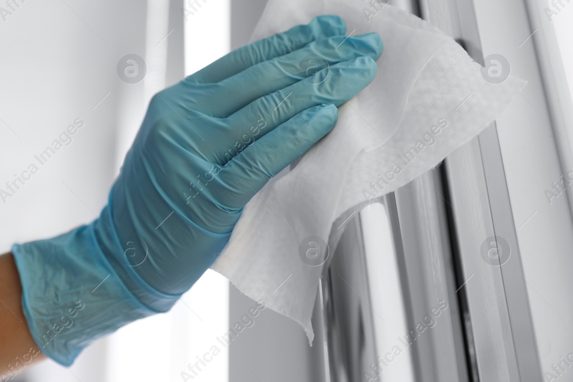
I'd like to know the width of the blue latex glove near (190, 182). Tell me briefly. roughly 76 millimeters
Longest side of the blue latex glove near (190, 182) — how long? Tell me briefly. Around 248 millimeters long.
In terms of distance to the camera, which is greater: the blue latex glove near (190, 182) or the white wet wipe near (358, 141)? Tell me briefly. I think the blue latex glove.
